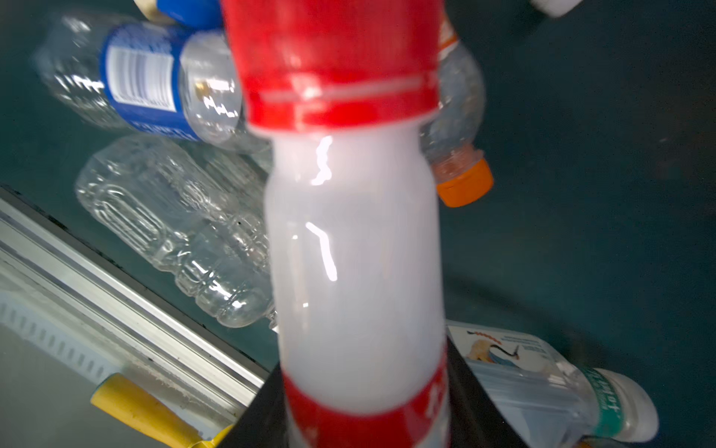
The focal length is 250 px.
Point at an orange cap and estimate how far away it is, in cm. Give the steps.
Location: (461, 190)
Edges: (460, 174), (480, 197)
Size in the image = √((480 - 460)² + (197 - 174)²) = 30 px
Physical size ≈ 1.6 cm
Depth = focal length · physical size / size in the image = 250 · 1.6 / 30 = 13.3 cm
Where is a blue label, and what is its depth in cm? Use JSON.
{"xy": [140, 64], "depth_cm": 12.0}
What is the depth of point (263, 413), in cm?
6.1
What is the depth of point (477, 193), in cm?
13.5
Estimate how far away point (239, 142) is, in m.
0.138
